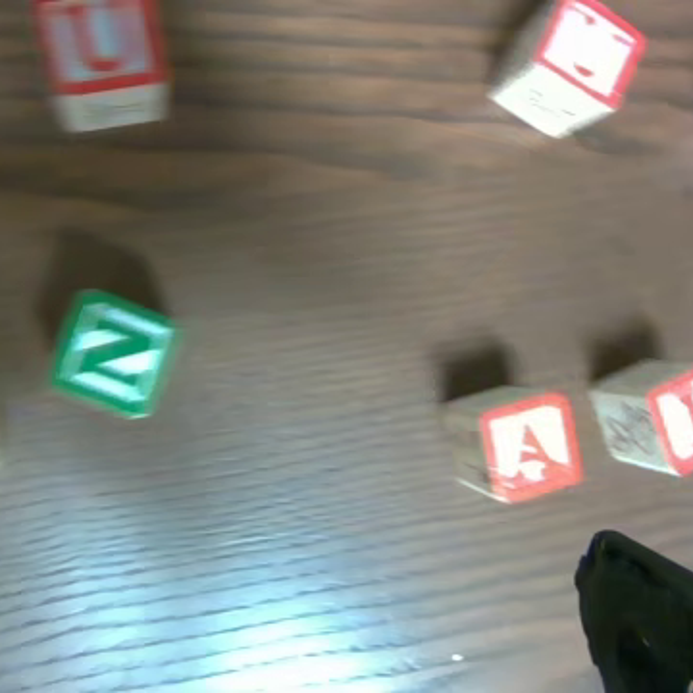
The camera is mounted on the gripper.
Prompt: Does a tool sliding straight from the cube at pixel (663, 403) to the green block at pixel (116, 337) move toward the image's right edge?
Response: no

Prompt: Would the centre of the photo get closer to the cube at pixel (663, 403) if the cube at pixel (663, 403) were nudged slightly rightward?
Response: no

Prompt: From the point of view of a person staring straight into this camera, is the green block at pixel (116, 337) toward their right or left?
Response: right

